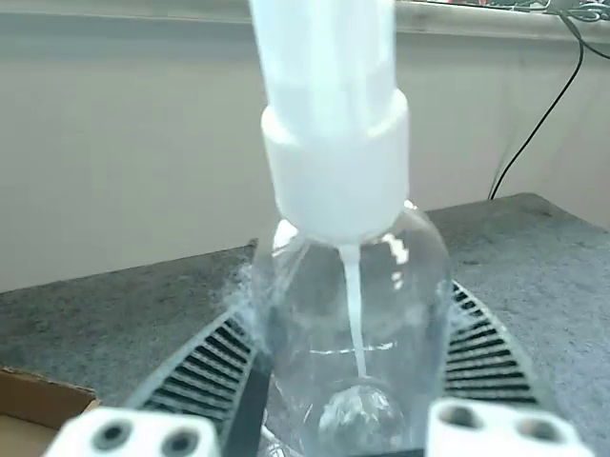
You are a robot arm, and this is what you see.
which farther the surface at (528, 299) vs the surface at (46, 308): surface at (528, 299)
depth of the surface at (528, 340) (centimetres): 39.0
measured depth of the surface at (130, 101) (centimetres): 37.9
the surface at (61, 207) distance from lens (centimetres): 39.5
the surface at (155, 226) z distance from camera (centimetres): 44.5
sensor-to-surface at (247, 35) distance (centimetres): 39.7
